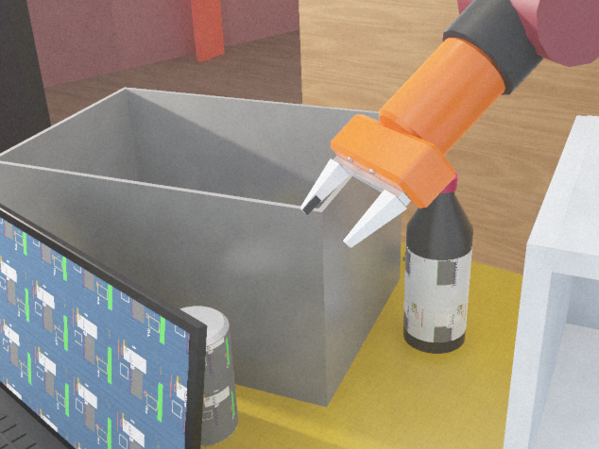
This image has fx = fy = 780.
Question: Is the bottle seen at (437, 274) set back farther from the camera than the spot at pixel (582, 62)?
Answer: yes

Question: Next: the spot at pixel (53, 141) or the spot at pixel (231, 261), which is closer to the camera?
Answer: the spot at pixel (231, 261)

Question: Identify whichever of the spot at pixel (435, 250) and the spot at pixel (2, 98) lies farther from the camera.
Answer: the spot at pixel (2, 98)

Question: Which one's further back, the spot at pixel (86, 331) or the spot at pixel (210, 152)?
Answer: the spot at pixel (210, 152)

